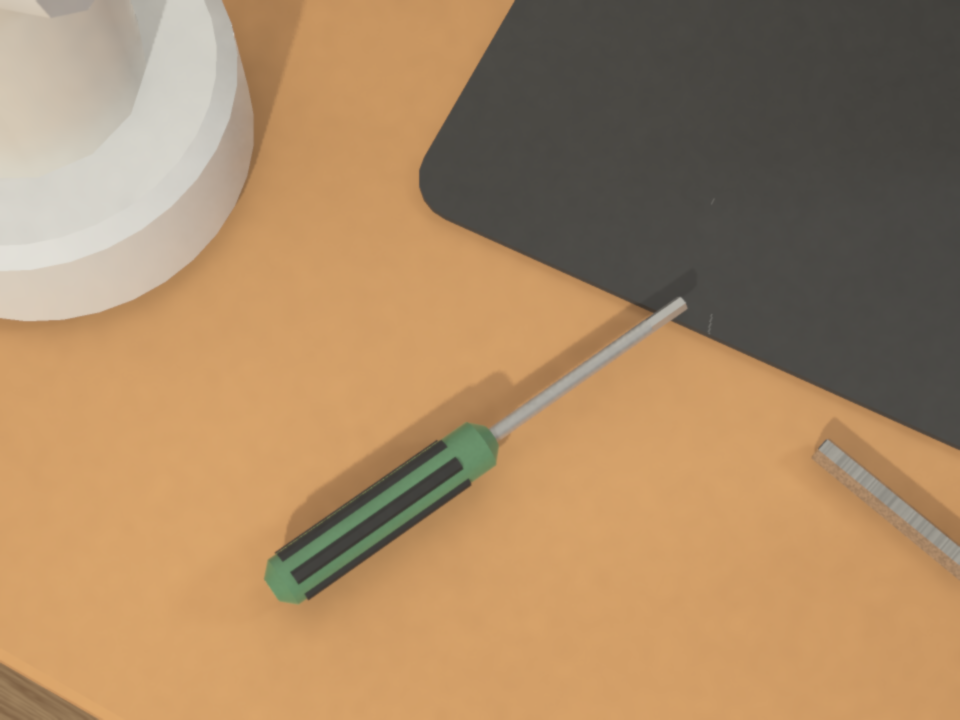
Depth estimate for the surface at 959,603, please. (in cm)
approx. 33.9 centimetres
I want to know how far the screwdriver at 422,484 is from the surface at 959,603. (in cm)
approx. 11.8 centimetres
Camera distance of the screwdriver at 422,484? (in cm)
approx. 33.4 centimetres
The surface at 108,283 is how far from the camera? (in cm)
approx. 35.0 centimetres
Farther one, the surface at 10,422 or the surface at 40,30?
the surface at 10,422
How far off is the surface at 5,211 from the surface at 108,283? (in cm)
approx. 2.8 centimetres
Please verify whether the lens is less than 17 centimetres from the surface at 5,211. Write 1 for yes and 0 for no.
0
